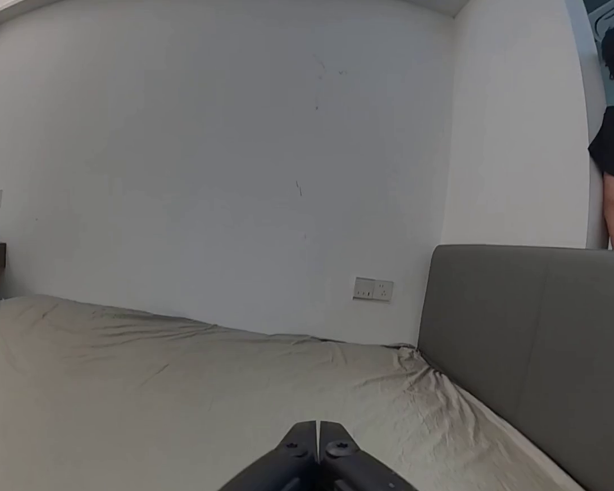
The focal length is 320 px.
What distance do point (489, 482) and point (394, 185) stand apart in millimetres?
1217

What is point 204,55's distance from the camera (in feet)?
4.48

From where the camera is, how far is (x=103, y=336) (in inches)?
38.11

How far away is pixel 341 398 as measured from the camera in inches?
32.05

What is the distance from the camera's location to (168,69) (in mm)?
1355

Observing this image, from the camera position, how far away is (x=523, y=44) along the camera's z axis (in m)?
0.85

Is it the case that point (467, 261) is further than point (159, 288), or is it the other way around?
point (159, 288)

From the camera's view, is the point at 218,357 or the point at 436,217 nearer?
the point at 218,357

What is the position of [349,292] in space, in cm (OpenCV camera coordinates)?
(18.6, 20.8, 138.8)

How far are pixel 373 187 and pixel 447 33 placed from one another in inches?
41.26

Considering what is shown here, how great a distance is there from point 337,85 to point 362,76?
0.13 metres

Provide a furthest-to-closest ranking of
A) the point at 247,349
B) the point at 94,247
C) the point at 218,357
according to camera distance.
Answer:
the point at 94,247 → the point at 247,349 → the point at 218,357

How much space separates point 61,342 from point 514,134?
168.3cm

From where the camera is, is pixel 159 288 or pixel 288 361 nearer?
pixel 288 361

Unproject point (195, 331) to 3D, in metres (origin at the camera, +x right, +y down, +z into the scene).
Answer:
(-0.458, 0.340, 1.213)

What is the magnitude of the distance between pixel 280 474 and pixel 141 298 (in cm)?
148.6

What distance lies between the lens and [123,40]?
4.395 ft

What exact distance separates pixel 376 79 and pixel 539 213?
100.5 cm

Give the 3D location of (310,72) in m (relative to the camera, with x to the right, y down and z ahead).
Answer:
(0.007, -0.825, 1.391)

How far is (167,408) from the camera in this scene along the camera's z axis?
61.9 centimetres

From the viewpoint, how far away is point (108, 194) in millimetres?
1332

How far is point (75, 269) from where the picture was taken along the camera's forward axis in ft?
4.32

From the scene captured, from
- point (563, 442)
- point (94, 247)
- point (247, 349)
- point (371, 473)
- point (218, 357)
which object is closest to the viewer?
point (371, 473)
